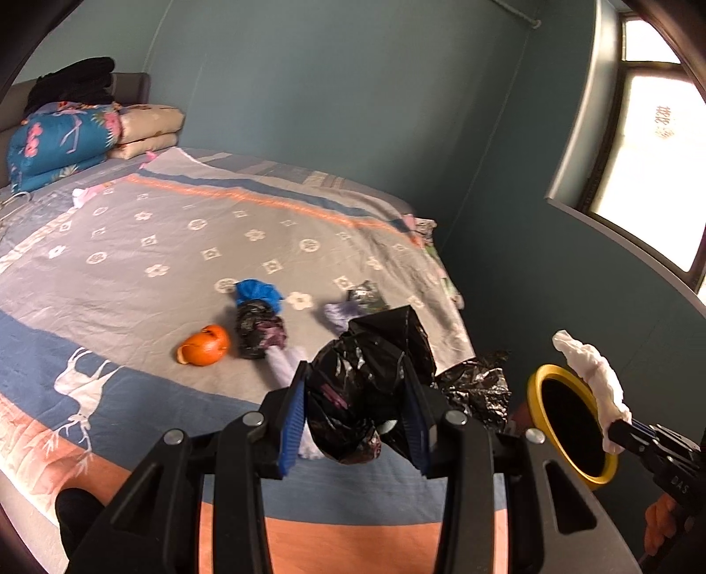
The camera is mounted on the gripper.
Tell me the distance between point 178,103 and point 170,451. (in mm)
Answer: 2309 mm
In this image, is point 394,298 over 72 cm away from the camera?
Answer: No
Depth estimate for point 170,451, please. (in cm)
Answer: 5.8 cm
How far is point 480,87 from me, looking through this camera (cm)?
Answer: 118.3 cm
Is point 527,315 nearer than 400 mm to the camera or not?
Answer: No
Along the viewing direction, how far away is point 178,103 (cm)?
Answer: 129.2 cm
